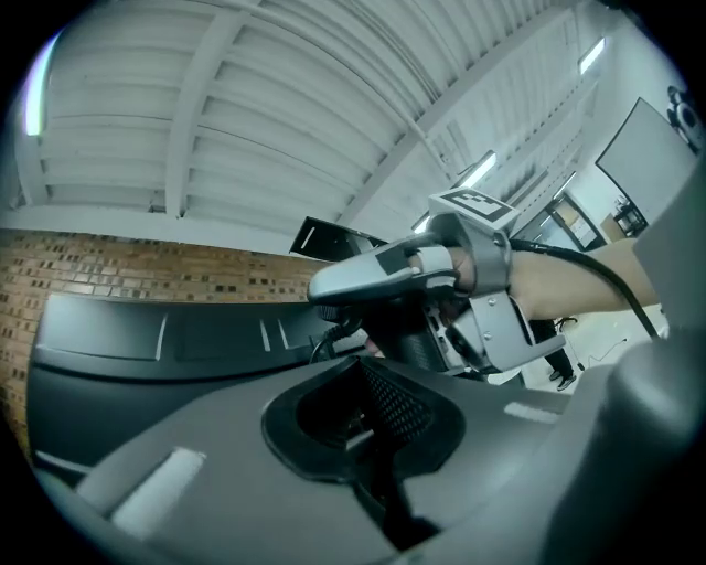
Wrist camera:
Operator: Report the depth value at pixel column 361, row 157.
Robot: Around 123.0 cm.
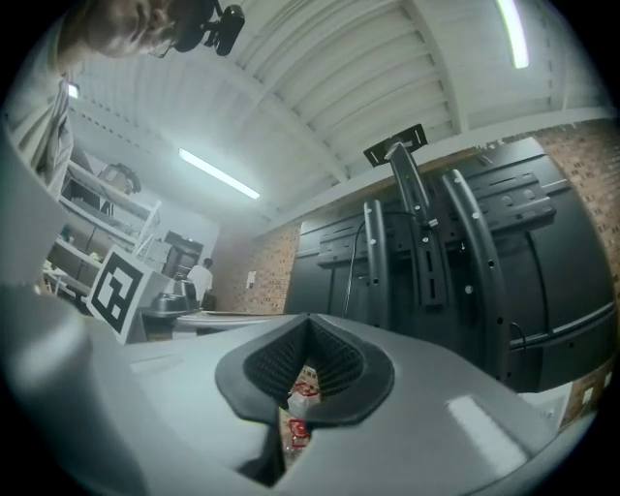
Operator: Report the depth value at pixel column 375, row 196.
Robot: Around 56.9 cm.
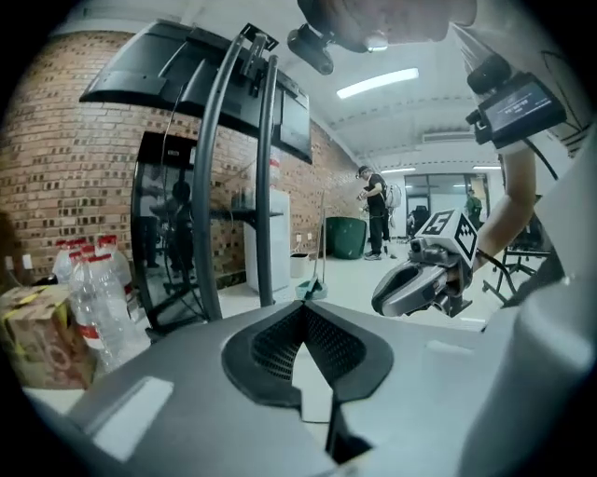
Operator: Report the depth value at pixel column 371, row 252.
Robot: Around 212.3 cm.
